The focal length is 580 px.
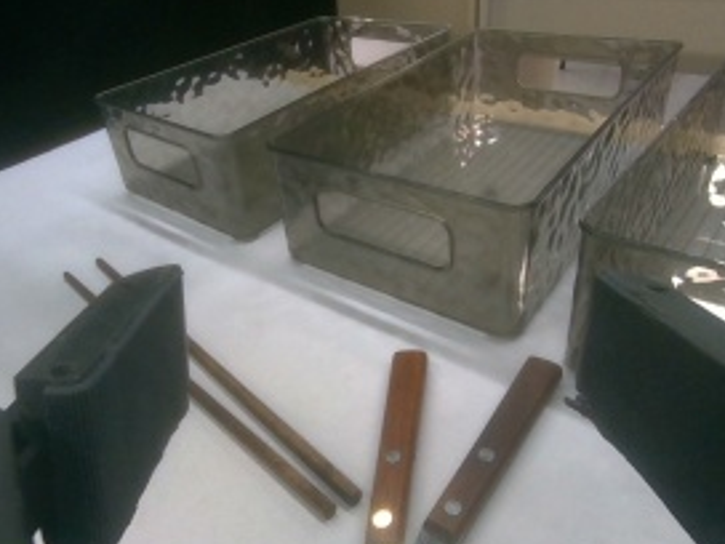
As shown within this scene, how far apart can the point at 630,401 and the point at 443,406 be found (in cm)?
17.9

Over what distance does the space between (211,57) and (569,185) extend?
336 mm

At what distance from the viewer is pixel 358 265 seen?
322 mm

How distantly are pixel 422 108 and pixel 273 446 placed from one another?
295mm

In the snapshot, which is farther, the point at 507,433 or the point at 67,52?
the point at 67,52

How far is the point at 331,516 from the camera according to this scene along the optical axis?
0.219 metres

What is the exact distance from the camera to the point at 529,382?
0.831 feet

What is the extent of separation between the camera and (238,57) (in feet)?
1.665

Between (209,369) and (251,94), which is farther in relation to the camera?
(251,94)

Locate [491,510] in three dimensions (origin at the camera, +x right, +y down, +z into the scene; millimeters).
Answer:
(47, 88, 218)

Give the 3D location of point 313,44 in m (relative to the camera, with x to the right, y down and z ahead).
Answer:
(-0.050, -0.228, 0.573)

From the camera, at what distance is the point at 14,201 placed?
457 mm

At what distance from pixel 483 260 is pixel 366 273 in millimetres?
76

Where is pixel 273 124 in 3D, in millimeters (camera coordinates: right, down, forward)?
(-56, -93, 360)

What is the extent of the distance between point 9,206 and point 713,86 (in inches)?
19.96

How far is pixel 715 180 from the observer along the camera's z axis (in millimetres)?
399

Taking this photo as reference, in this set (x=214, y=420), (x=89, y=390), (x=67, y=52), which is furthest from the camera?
(x=67, y=52)

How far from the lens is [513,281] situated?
0.878 ft

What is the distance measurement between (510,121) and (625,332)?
0.448 metres

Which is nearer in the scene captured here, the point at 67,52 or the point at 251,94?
the point at 251,94

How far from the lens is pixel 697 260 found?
0.205m

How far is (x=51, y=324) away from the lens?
327mm

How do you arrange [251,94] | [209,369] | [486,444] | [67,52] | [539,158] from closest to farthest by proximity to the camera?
[486,444] < [209,369] < [539,158] < [251,94] < [67,52]
